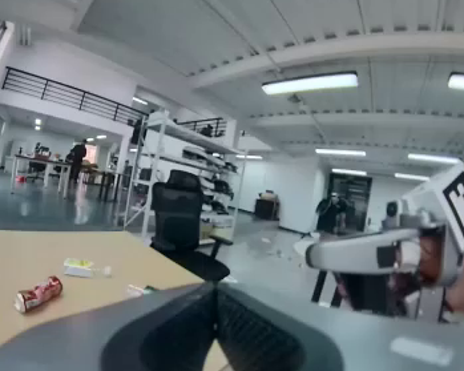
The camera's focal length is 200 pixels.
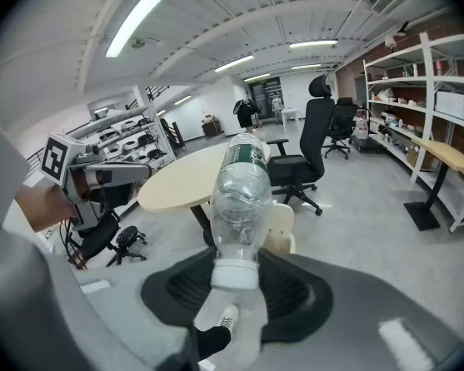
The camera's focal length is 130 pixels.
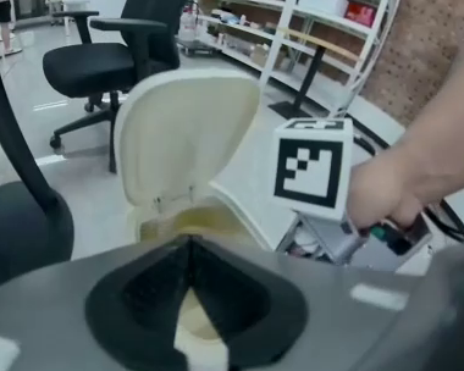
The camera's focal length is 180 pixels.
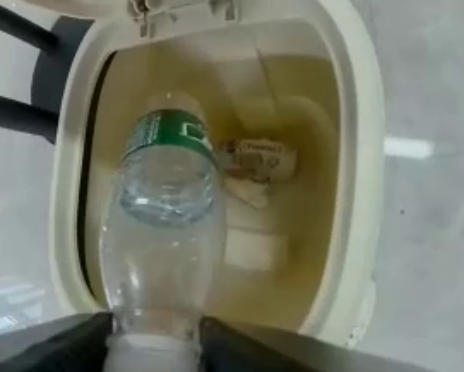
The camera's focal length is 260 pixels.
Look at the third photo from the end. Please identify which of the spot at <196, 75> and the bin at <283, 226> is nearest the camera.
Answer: The bin at <283, 226>
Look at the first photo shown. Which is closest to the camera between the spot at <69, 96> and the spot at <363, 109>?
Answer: The spot at <363, 109>
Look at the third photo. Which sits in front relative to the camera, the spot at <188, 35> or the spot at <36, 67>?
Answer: The spot at <36, 67>
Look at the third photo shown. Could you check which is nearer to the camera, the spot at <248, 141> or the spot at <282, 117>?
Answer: The spot at <248, 141>
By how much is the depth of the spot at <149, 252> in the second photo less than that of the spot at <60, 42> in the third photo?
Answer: 0.35 metres
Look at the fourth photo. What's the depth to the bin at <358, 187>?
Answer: Approximately 0.11 metres
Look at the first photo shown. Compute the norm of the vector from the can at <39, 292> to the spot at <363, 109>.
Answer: Approximately 3.99 metres
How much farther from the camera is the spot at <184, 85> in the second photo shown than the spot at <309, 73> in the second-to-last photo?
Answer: 2.06 metres
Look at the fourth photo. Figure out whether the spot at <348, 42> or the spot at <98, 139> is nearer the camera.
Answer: The spot at <348, 42>
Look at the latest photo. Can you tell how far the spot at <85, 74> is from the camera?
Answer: Approximately 0.16 metres
